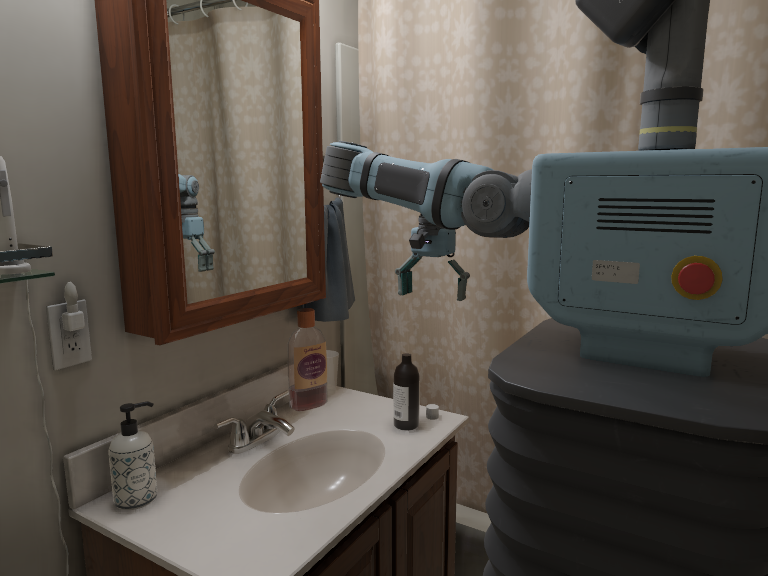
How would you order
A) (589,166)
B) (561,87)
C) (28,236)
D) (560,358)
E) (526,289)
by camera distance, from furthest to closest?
1. (526,289)
2. (561,87)
3. (28,236)
4. (560,358)
5. (589,166)

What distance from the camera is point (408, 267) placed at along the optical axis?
1203 millimetres

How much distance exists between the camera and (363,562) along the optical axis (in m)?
1.10

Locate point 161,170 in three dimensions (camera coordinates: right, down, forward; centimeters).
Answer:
(-40.9, -21.6, 101.7)

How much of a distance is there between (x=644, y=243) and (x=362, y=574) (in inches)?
33.41

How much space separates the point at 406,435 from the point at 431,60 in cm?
101.3

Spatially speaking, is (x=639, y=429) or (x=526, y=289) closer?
(x=639, y=429)

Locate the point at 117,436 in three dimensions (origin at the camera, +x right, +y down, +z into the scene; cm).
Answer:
(-50.6, 28.2, 104.9)

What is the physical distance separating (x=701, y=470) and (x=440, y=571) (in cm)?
109.7

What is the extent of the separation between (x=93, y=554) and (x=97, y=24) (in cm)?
99.5

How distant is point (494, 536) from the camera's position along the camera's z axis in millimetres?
671

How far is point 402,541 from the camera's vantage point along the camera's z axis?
1.23m

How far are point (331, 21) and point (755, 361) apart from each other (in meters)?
1.39

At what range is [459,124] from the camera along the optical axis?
149.4 centimetres

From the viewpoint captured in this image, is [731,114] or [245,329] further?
[245,329]

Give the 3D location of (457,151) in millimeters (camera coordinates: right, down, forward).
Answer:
(202, -374, 1517)

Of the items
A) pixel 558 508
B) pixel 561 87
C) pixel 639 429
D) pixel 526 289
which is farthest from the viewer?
pixel 526 289

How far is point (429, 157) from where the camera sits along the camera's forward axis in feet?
5.23

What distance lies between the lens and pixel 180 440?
1.24 m

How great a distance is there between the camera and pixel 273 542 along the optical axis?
0.95 m

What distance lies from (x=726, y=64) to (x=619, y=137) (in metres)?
0.25

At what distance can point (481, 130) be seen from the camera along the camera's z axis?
1.46 m
